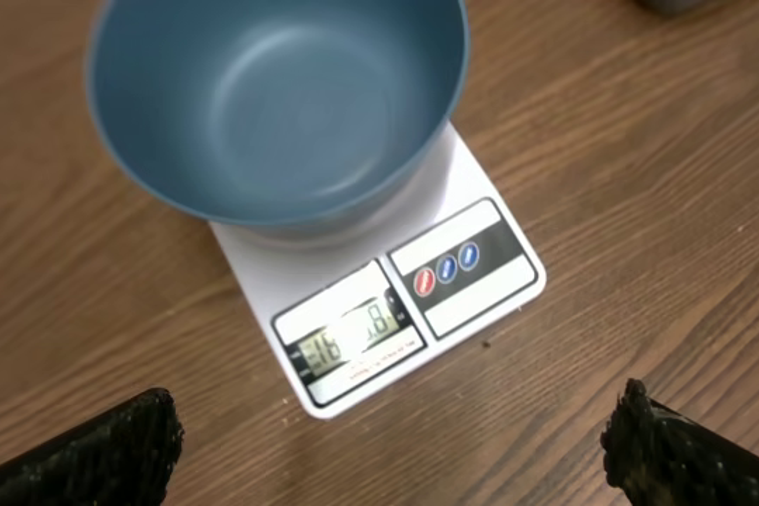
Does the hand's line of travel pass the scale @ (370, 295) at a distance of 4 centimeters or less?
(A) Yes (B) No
(B) No
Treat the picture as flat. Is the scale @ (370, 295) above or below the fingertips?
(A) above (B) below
(A) above
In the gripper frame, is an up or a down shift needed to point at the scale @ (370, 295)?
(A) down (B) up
(A) down
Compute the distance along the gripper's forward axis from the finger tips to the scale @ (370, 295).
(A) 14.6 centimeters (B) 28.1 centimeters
(A) 14.6 centimeters
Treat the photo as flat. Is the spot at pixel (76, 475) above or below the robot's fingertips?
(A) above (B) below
(B) below
